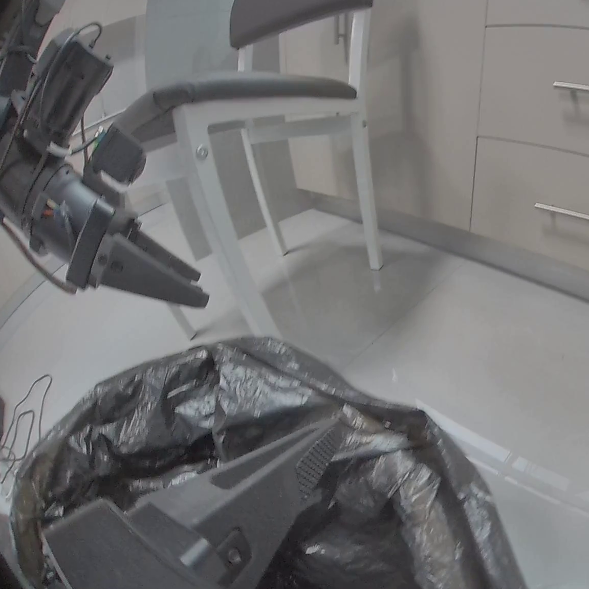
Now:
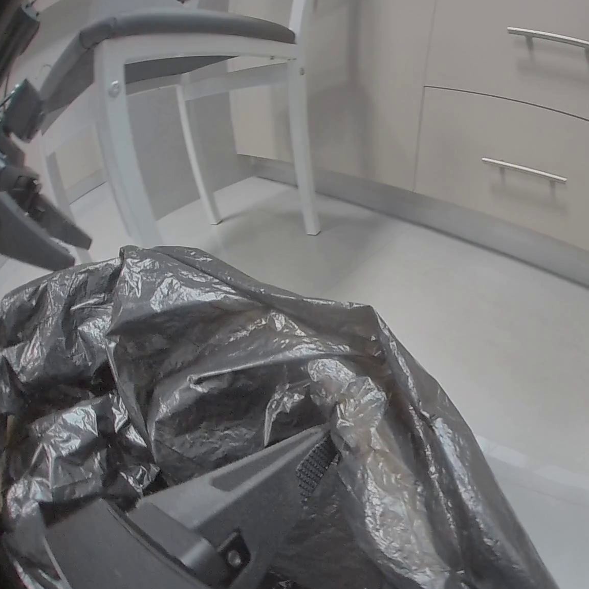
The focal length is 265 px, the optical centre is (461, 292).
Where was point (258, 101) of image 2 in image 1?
[317, 143]
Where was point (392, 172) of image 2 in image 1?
[449, 214]
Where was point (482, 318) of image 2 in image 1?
[534, 353]
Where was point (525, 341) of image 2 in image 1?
[574, 374]
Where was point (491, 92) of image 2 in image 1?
[540, 143]
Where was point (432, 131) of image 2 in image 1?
[486, 177]
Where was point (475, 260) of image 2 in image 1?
[526, 295]
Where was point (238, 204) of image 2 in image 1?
[303, 236]
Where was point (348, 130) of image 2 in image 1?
[407, 174]
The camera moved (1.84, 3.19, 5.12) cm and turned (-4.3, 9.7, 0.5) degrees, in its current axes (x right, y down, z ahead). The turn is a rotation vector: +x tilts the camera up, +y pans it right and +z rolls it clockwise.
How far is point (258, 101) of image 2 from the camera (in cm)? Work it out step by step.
Same point in image 1: (317, 143)
Lens distortion: too large to triangulate
Depth by eye ~ 56.5 cm
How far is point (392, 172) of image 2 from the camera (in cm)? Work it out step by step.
Same point in image 1: (449, 214)
Lens distortion: too large to triangulate
Depth by eye ~ 56.1 cm
